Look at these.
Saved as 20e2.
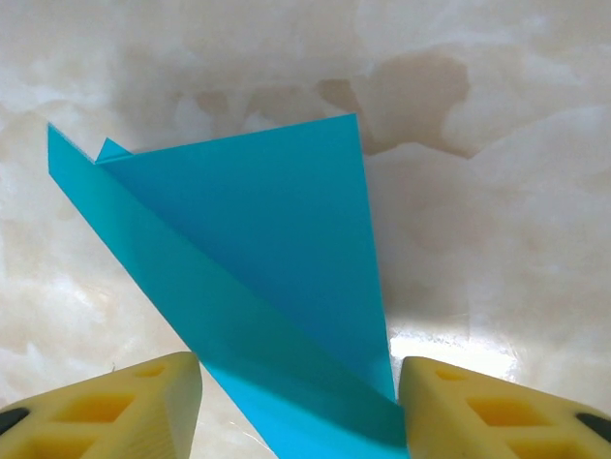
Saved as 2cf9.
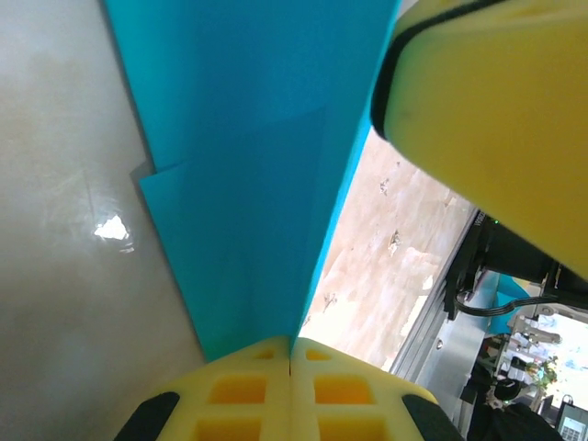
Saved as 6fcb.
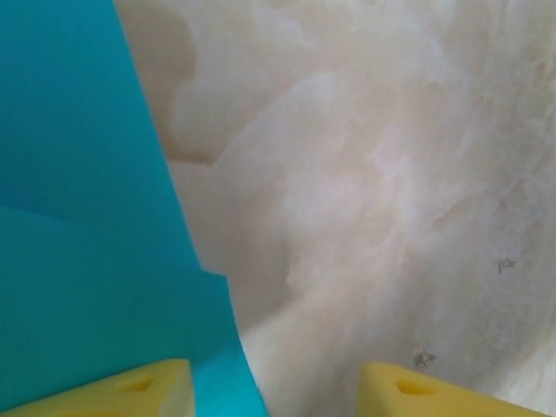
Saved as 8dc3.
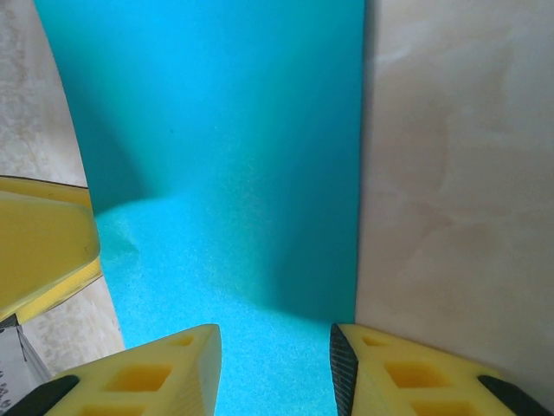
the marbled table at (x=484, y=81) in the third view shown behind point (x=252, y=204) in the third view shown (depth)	4.8 cm
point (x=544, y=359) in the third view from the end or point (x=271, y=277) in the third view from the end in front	point (x=271, y=277) in the third view from the end
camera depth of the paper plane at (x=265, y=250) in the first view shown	10.0 cm
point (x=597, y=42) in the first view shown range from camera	9.5 cm
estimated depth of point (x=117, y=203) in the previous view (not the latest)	7.7 cm
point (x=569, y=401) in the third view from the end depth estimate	287.1 cm
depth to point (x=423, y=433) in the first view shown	7.7 cm
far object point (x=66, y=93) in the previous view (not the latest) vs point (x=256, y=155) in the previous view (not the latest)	point (x=256, y=155) in the previous view (not the latest)
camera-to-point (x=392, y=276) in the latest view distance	7.9 cm
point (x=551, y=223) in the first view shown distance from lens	10.5 cm
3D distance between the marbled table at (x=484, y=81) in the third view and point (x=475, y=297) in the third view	7.3 cm
